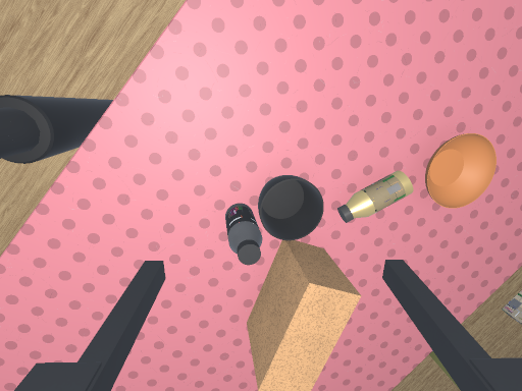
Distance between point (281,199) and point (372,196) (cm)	15.1
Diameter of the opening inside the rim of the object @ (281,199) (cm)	9.6
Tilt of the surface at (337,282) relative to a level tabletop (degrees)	90
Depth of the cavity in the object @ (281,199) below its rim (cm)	6.1
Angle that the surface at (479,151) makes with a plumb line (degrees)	43
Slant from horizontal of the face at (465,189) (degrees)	44
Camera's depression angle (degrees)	70
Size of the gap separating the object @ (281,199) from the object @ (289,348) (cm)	2.4
